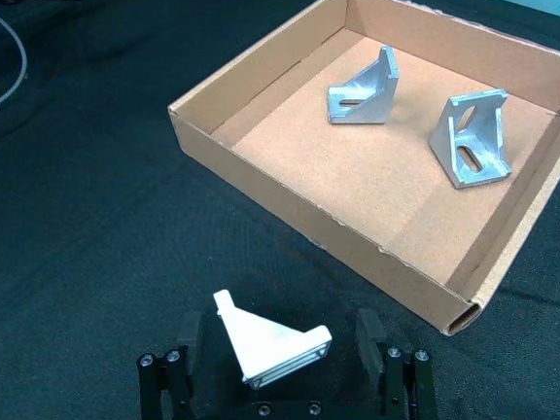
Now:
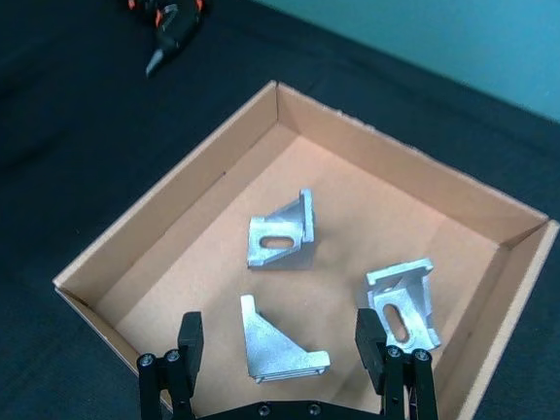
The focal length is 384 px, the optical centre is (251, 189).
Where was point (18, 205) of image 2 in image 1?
[114, 83]
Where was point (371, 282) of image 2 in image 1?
[455, 103]
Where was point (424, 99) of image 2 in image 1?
[477, 12]
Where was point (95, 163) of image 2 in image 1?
[181, 55]
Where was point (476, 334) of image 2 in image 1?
[545, 161]
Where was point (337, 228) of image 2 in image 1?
[407, 99]
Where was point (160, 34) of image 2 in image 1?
out of view
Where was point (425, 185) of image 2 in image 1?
[487, 61]
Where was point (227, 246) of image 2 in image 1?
[309, 110]
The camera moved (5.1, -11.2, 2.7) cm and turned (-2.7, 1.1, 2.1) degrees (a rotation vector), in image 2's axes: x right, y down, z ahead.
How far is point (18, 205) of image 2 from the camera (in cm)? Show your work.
Match in image 1: (114, 83)
Lens distortion: small
Without the rotation = (114, 83) rotated by (2.7, -1.1, -2.1) degrees = (99, 68)
Shift in y = 68 − 205 = -137 px
Pixels from centre = 68 − 189 = -121 px
Depth = (focal length × move down − pixels from centre × move ahead) ÷ shift = (384 × (-11.2) − (-121) × 2.7) ÷ (-137) = (-4300.8 − (-326.7)) ÷ (-137) = -3974.1 ÷ (-137) = 29.0 cm
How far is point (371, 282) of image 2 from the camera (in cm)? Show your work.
Match in image 1: (455, 103)
Lens distortion: small
Without the rotation = (455, 103) rotated by (2.7, -1.1, -2.1) degrees = (444, 77)
Shift in y = 77 − 282 = -205 px
Pixels from centre = 77 − 189 = -112 px
Depth = (focal length × move down − pixels from centre × move ahead) ÷ shift = (384 × (-11.2) − (-112) × 2.7) ÷ (-205) = (-4300.8 − (-302.4)) ÷ (-205) = -3998.4 ÷ (-205) = 19.5 cm
